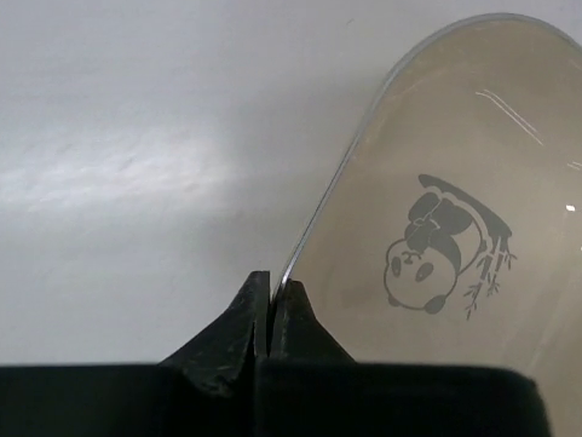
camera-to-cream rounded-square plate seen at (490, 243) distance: 20 cm
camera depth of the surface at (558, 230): 20 cm
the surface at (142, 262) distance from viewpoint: 21 cm
